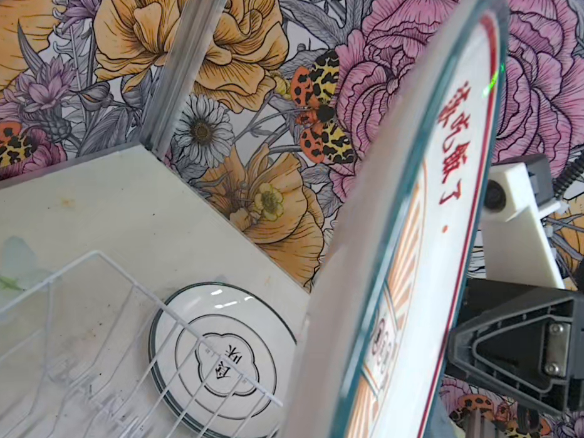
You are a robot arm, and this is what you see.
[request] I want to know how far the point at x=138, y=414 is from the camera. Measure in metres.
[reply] 0.411
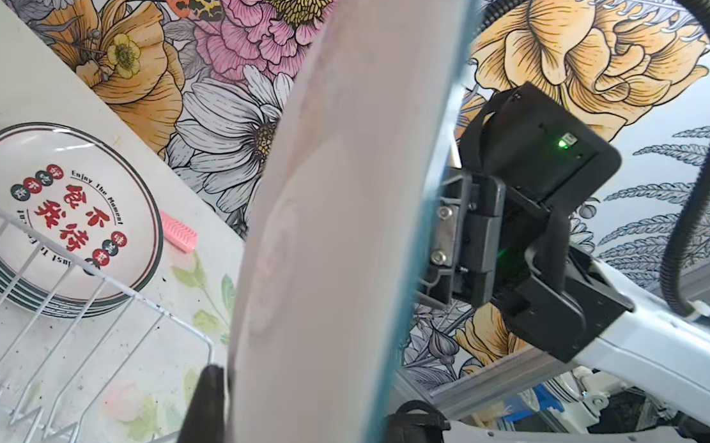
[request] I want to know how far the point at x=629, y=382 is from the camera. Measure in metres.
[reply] 0.384
